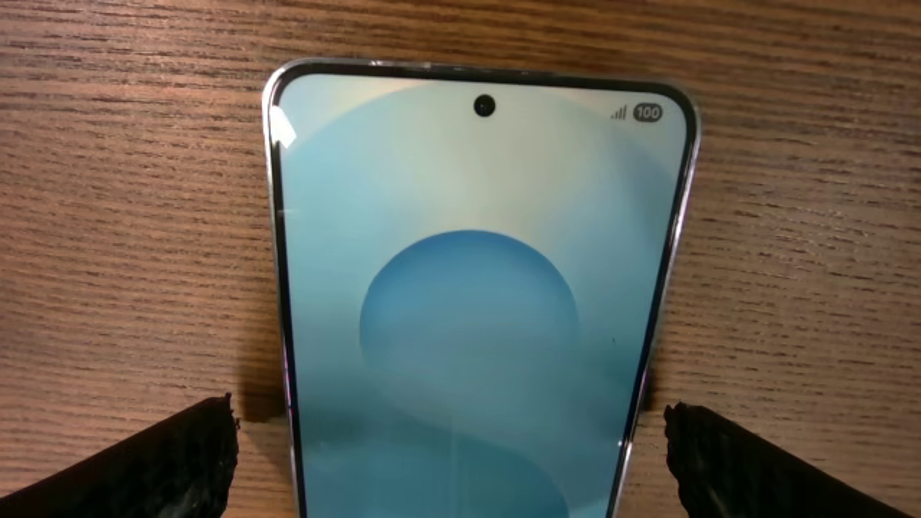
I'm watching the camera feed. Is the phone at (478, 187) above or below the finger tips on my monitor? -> above
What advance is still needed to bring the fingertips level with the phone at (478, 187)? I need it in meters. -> 0.011 meters
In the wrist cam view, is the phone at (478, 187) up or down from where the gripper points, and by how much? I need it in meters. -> 0.047 meters up
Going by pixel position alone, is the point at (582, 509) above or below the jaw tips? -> below
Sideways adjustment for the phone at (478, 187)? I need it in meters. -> 0.004 meters to the right
